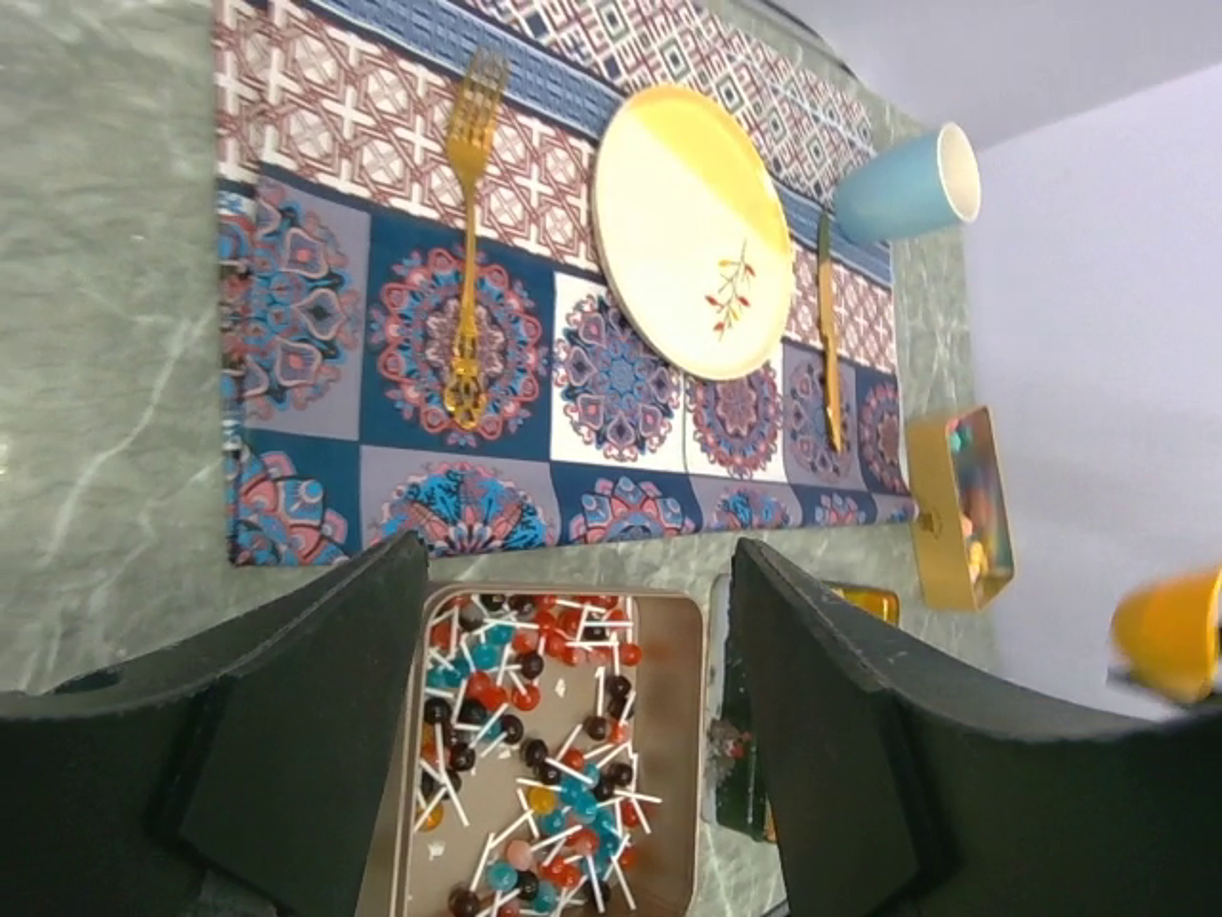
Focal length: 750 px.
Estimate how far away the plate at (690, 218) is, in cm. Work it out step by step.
Actual span ~ 20.5 cm
Edge pixels: (636, 96), (746, 372)
Span in pixels = sqrt((746 - 636)**2 + (372 - 96)**2) = 297 px
Depth = focal length * actual span / span in pixels = 750 * 20.5 / 297 = 51.8 cm
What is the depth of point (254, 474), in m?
0.32
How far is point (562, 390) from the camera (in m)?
0.45
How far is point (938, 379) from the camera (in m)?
0.81
